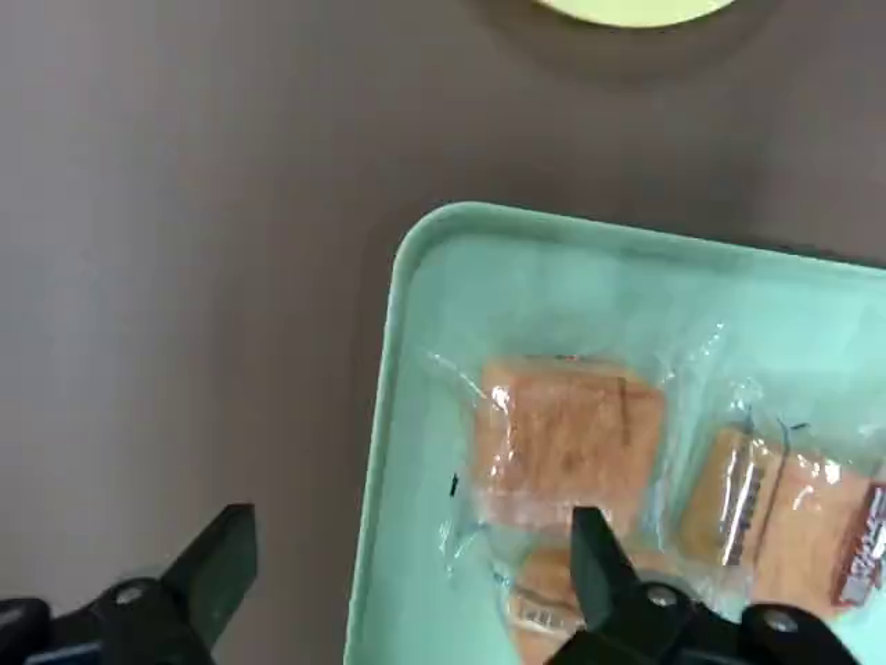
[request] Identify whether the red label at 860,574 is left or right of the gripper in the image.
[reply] Right.
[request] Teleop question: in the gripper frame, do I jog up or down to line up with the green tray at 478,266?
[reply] Up.
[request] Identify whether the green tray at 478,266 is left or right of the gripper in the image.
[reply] Right.
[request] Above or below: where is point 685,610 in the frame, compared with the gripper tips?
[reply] Below.
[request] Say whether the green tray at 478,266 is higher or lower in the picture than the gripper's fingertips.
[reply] Higher.
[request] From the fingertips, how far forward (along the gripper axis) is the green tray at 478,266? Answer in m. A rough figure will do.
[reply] 0.10m.
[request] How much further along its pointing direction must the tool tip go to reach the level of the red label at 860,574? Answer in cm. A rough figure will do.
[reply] 9cm.
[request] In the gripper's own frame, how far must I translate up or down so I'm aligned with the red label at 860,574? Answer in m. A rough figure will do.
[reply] Down 0.07m.
